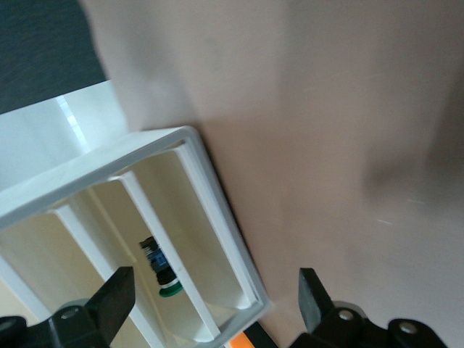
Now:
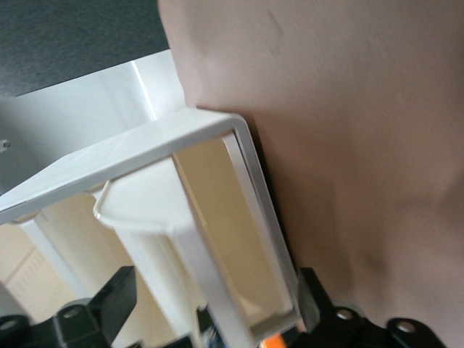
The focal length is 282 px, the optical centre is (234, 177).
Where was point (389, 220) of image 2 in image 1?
[317, 181]
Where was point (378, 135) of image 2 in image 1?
[300, 117]
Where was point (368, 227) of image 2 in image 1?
[305, 193]
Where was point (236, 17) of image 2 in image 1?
[180, 43]
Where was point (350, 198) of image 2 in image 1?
[288, 174]
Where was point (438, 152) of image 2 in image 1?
[336, 120]
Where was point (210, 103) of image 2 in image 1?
[157, 123]
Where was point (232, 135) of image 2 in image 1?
[183, 145]
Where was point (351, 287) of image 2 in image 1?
[300, 254]
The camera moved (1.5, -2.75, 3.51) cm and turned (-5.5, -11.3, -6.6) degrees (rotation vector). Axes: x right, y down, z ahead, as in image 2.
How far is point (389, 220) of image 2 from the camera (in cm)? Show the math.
Same point in image 1: (317, 181)
Lens distortion: small
With the camera's turn undone = (317, 181) rotated by (5.5, 11.3, 6.6) degrees = (383, 167)
Shift in y = 167 − 220 = -53 px
Pixels from centre = 167 − 177 = -10 px
Depth = (focal length × move down − pixels from centre × move ahead) / shift = (282 × (-2.75) − (-10) × 3.51) / (-53) = (-775.5 − (-35.1)) / (-53) = -740.4 / (-53) = 14.0 cm
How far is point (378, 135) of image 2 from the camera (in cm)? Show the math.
Same point in image 1: (300, 117)
Lens distortion: small
With the camera's turn undone = (300, 117) rotated by (5.5, 11.3, 6.6) degrees = (374, 95)
Shift in y = 95 − 135 = -40 px
Pixels from centre = 95 − 177 = -82 px
Depth = (focal length × move down − pixels from centre × move ahead) / shift = (282 × (-2.75) − (-82) × 3.51) / (-40) = (-775.5 − (-287.82)) / (-40) = -487.68 / (-40) = 12.2 cm
